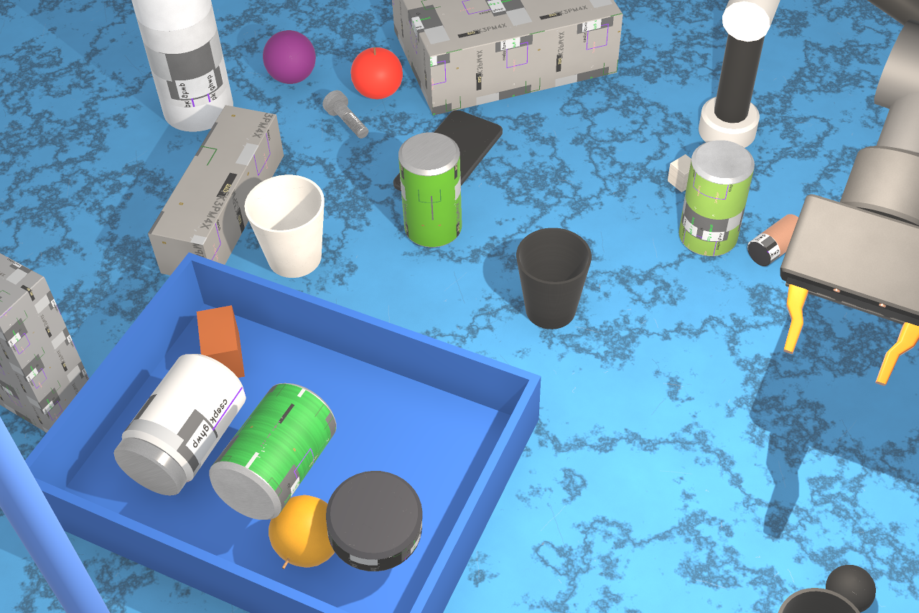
Query: Quick one: depth of point (210, 376), in m?
Result: 1.18
Query: Quick one: depth of the ball near (853, 585), in m?
Result: 1.07
Query: Quick one: depth of the bolt near (340, 108), in m?
Result: 1.50
